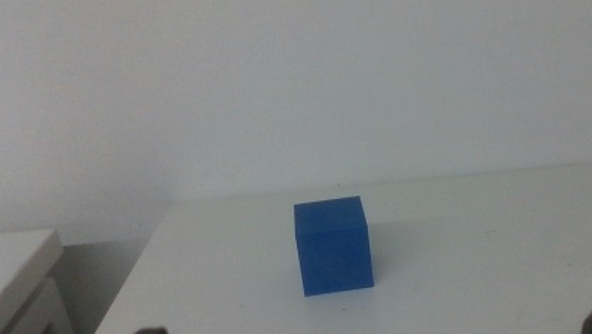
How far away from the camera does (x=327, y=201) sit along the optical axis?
1.697 feet

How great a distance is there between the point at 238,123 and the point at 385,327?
0.922 feet

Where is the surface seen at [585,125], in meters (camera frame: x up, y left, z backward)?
(0.040, -0.274, -0.621)

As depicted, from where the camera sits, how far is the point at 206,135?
2.153ft

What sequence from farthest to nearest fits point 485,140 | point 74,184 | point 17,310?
1. point 74,184
2. point 485,140
3. point 17,310

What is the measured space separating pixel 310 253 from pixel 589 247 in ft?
0.70

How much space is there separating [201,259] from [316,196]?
141 mm

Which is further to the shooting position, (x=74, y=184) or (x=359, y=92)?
(x=74, y=184)

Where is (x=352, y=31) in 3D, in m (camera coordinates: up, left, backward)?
(0.120, -0.051, -0.604)

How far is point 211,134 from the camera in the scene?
2.149 feet

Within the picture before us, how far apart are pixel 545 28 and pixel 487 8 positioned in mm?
56

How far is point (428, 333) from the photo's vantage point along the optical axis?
42.3 centimetres

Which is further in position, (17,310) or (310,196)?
(310,196)

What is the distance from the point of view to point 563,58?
0.60m

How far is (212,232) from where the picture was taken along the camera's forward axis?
0.62 metres

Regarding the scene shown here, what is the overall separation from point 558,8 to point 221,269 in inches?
14.46

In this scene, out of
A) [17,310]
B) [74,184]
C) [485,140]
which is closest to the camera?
[17,310]

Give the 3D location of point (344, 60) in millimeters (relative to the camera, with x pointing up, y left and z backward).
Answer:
(97, -45, -615)

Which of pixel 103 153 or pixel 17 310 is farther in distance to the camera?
pixel 103 153

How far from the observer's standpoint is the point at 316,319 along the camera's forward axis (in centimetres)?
45.8

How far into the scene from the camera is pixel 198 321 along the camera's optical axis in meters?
0.48

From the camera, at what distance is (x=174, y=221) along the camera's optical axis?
25.76 inches

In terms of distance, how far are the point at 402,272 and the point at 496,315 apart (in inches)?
3.47
